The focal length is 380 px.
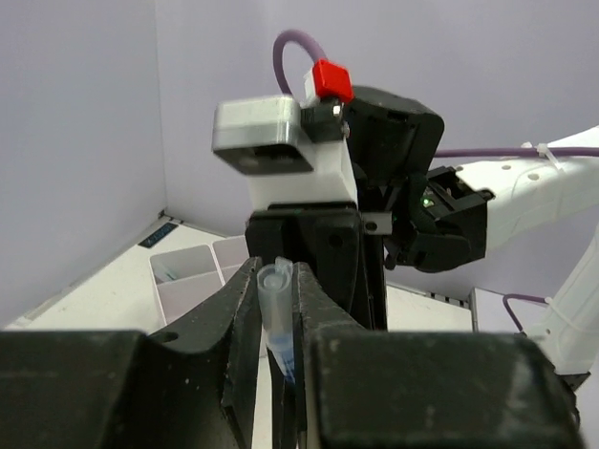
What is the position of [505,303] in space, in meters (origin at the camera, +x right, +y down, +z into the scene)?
(0.402, 0.154, 0.730)

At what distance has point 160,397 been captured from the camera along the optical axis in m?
0.04

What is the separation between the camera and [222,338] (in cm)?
7.2

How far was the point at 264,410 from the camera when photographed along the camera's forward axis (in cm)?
49.5

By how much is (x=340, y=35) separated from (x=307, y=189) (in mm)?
559

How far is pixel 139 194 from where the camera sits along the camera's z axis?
832mm

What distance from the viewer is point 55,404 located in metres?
0.03

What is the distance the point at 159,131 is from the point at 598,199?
79.5 centimetres

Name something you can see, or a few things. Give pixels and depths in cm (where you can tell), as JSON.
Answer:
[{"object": "clear cap", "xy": [273, 299]}, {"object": "white tray", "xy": [190, 276], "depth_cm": 58.5}]

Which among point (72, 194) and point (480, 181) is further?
point (72, 194)

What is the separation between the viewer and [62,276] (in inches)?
26.40

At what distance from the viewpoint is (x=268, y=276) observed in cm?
12.9

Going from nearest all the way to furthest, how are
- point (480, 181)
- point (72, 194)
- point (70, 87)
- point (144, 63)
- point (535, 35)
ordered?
point (480, 181), point (535, 35), point (70, 87), point (72, 194), point (144, 63)

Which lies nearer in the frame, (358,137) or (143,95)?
(358,137)

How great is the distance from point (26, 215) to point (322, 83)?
61.8 cm

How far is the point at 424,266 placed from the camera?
283 millimetres

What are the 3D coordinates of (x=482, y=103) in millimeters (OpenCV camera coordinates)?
(303, -199, 622)

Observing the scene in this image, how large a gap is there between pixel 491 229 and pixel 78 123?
0.65m
